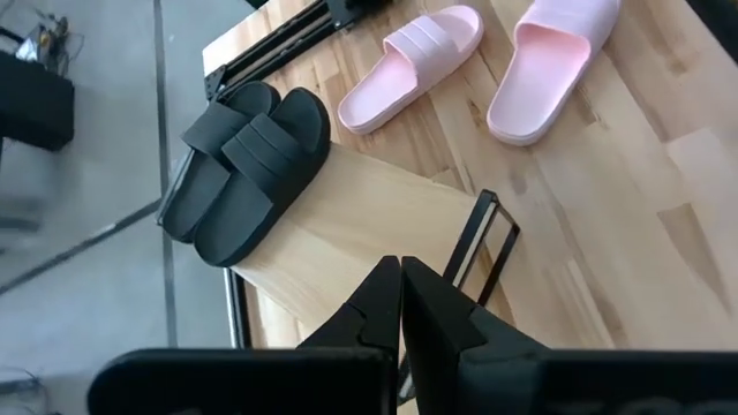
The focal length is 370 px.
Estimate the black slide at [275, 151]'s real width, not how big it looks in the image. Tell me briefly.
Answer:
101mm or so.
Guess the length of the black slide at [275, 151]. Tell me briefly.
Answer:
Approximately 240mm.
